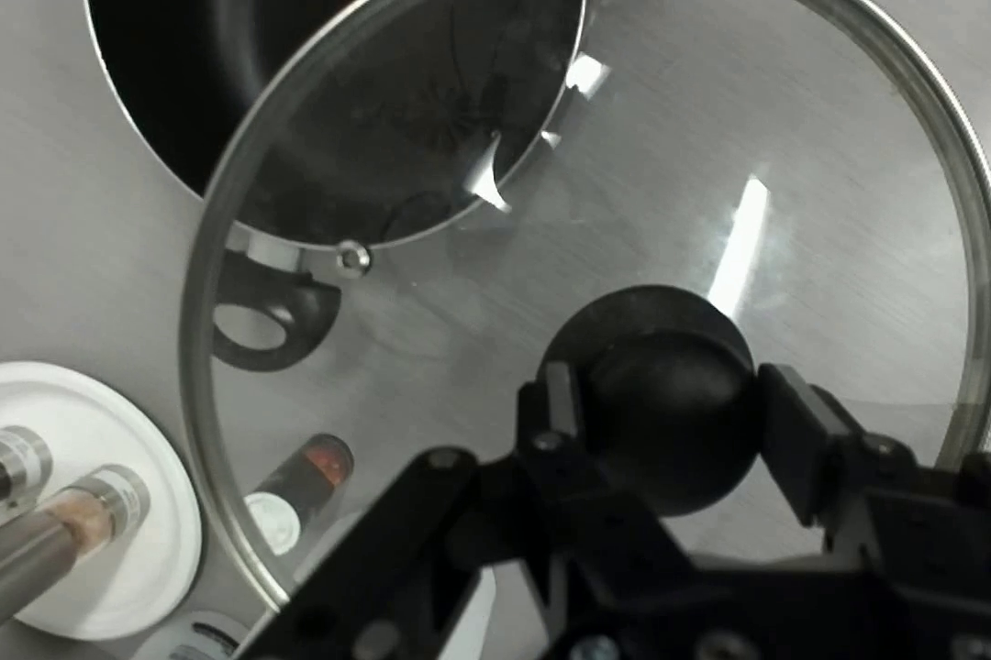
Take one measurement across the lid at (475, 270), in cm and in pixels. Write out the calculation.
Real span ≈ 24.2 cm
Opposite edges: (181, 331), (984, 165)
Apparent span = sqrt((984 - 181)^2 + (331 - 165)^2) = 820 px
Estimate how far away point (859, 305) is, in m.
0.417
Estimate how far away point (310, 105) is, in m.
0.185
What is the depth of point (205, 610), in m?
0.534
